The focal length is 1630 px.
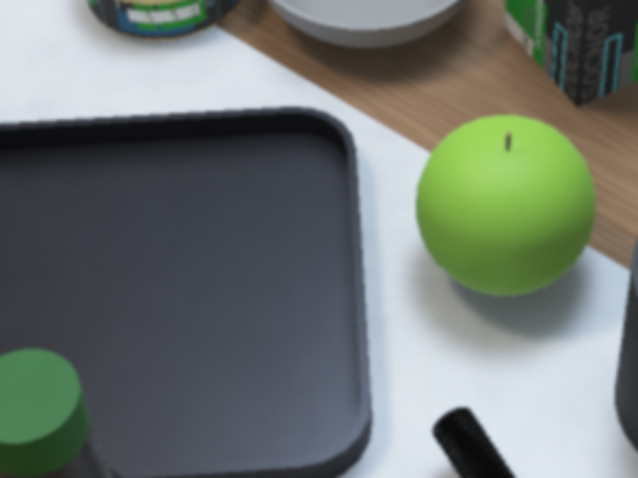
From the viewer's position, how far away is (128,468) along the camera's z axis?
2.286 ft

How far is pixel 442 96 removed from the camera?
0.83 metres

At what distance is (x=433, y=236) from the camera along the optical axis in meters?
0.71

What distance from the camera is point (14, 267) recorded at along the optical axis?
2.523 ft

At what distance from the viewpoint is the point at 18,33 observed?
0.87 metres

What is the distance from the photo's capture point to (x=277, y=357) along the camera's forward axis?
727mm

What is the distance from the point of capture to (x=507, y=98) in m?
0.83

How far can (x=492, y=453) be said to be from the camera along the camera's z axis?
25.82 inches
